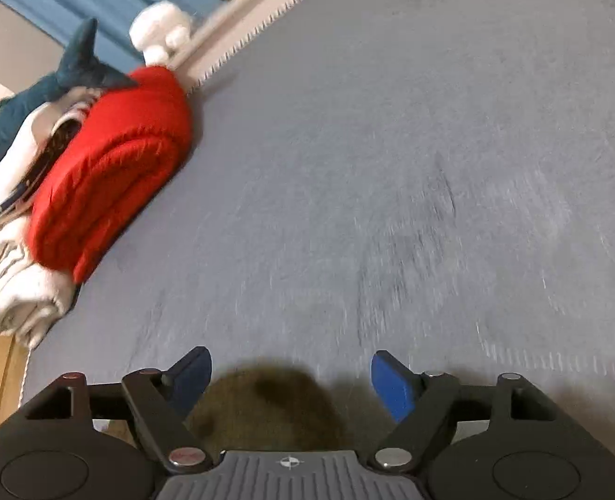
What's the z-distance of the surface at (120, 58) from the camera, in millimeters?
1496 millimeters
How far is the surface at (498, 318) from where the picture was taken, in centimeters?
19.8 centimeters
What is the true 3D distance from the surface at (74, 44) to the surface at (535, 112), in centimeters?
90.6 centimeters
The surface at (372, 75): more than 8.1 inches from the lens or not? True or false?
True
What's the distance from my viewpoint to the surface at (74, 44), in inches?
23.0 inches
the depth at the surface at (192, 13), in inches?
55.1 inches
